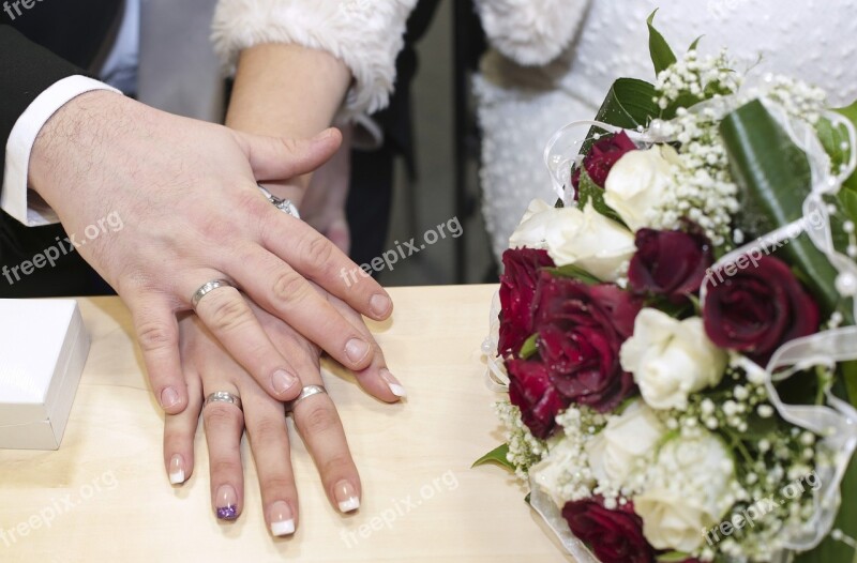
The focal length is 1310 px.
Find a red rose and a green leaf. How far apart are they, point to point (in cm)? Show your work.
Red rose: at (585, 339), depth ≈ 62.9 cm
Green leaf: at (778, 194), depth ≈ 60.8 cm
Difference in the image plane ≈ 11.1 cm
Depth difference = 62.9 - 60.8 = 2.1 cm
Straight-line distance = √(difference in the image plane² + depth difference²) = √(11.1² + 2.1²) = 11.3 cm
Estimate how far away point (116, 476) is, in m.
0.758
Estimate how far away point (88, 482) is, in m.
0.754
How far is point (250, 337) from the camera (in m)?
0.801
